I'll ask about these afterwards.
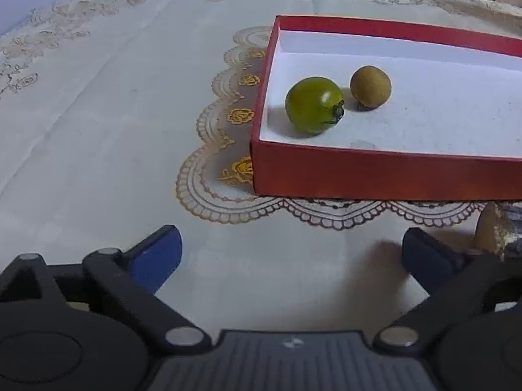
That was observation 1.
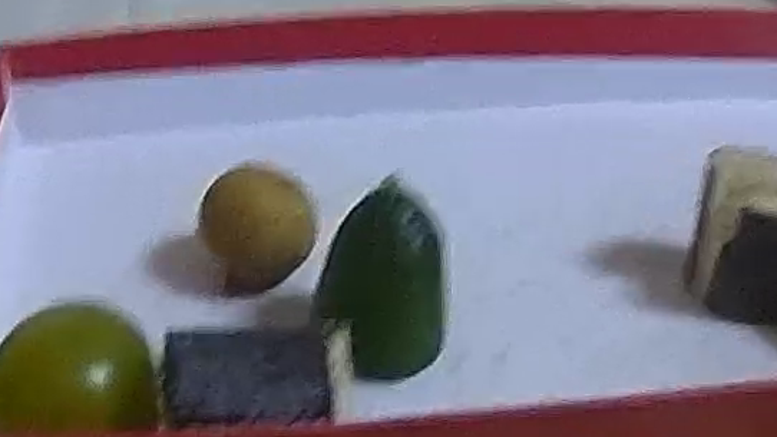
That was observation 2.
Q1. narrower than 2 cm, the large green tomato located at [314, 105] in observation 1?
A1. no

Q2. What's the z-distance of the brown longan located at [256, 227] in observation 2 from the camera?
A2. Roughly 24.2 cm.

